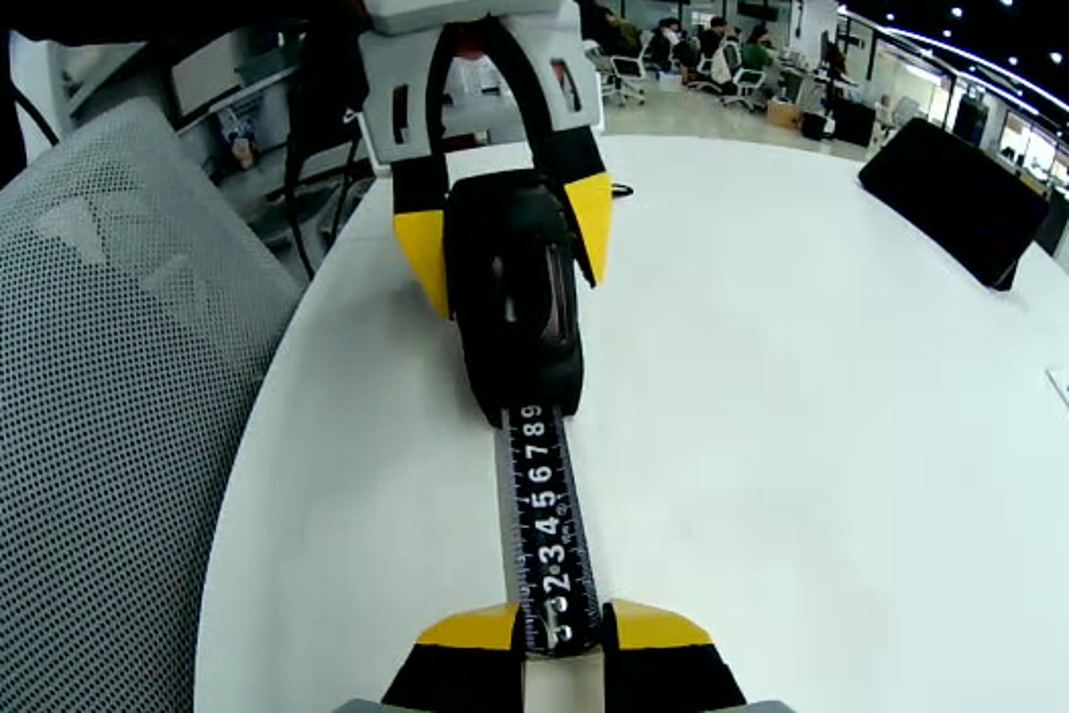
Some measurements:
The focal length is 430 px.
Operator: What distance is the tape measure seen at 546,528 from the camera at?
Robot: 13.3 cm
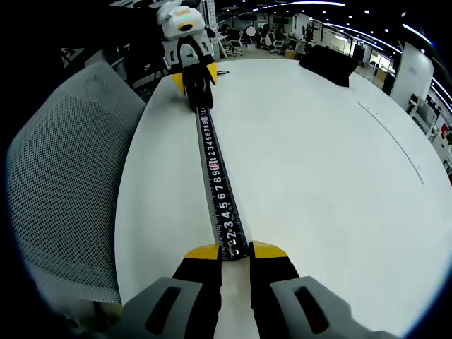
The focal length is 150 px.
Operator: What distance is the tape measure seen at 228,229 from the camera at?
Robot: 12.4 cm
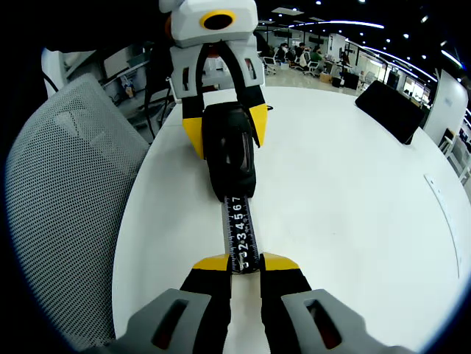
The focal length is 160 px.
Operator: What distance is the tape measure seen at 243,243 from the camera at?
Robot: 12.4 cm
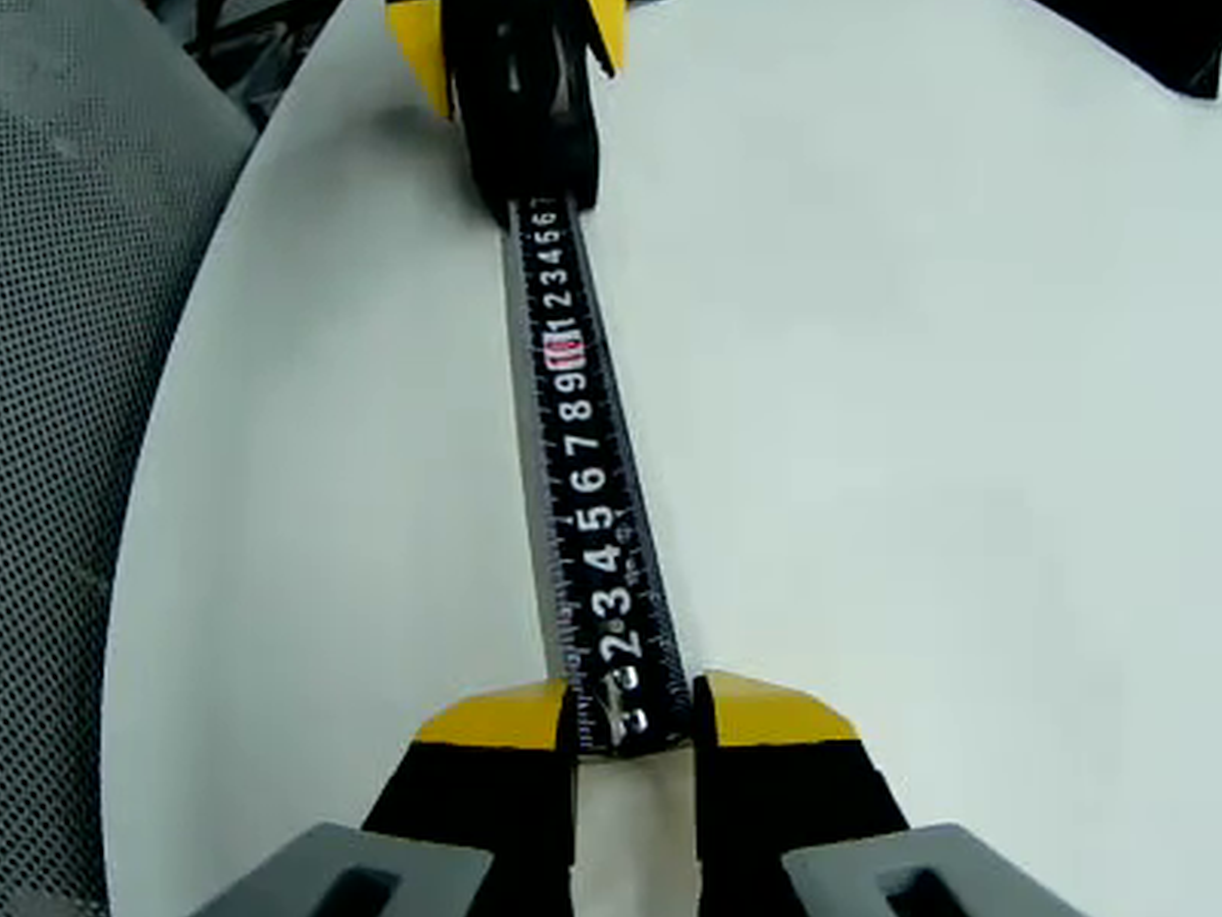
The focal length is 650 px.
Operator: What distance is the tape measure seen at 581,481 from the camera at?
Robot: 14.8 cm
